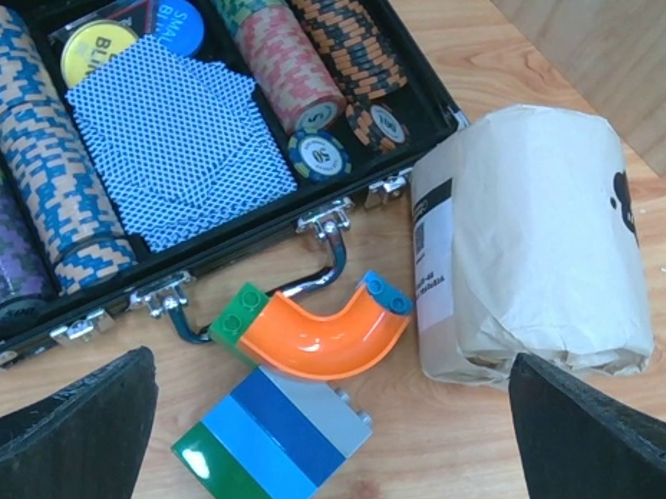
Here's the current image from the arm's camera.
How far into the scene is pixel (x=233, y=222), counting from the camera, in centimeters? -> around 33.2 cm
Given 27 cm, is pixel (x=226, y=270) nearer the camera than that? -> no
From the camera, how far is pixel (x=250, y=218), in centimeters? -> around 33.4 cm
